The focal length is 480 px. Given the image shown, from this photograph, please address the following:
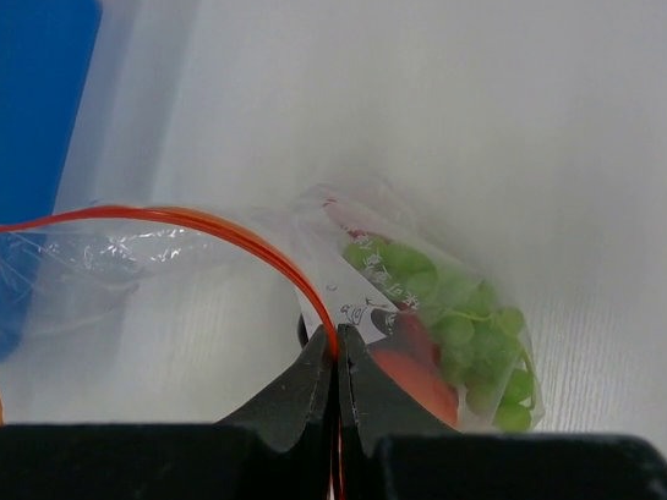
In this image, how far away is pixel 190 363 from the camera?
0.366 meters

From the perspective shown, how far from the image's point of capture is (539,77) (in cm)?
33.3

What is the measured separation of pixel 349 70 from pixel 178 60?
148 millimetres

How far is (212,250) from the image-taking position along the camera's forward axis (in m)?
0.374

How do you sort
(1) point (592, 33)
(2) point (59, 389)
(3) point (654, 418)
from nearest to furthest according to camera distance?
(3) point (654, 418) → (1) point (592, 33) → (2) point (59, 389)

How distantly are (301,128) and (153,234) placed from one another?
0.476 ft

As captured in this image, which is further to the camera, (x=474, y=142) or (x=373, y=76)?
(x=373, y=76)

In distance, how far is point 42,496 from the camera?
31 millimetres

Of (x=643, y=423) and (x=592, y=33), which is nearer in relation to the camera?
(x=643, y=423)

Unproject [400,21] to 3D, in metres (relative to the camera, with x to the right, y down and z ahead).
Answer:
(0.051, -0.172, 0.364)

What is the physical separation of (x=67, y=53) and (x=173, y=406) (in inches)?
11.66

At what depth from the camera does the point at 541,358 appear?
1.004 ft

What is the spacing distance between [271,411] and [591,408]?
0.939 feet

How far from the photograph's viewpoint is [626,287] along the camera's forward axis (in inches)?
11.81

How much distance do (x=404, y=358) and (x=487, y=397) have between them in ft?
0.194

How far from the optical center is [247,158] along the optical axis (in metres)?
0.378

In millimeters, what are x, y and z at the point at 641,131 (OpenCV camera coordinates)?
(204, -79, 311)

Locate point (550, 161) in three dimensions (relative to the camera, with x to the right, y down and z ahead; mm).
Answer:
(148, -60, 323)

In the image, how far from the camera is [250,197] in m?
0.373

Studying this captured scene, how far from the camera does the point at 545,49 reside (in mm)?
335

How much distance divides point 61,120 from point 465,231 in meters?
0.339

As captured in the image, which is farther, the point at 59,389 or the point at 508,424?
the point at 59,389

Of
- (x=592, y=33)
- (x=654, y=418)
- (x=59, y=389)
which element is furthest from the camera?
(x=59, y=389)
